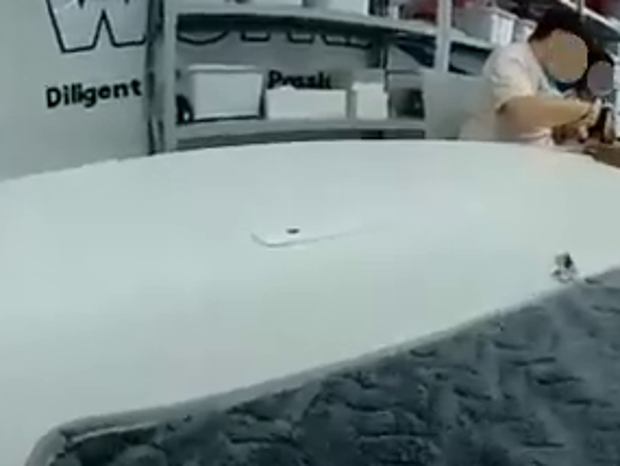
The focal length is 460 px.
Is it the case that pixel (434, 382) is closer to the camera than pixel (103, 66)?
yes
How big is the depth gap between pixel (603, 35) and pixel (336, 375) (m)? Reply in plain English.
Relative to pixel (336, 375), pixel (603, 35) is further back by 3.451 m.
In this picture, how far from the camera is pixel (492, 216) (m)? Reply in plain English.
Pixel (492, 216) has a depth from the camera of 0.480 m.
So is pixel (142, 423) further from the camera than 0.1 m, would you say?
yes
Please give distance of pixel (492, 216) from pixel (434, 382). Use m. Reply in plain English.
Pixel (434, 382) lies at a distance from pixel (492, 216) of about 0.332 m.
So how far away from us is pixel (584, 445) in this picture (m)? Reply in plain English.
Along the camera's viewing axis, pixel (584, 445) is 0.147 m out.
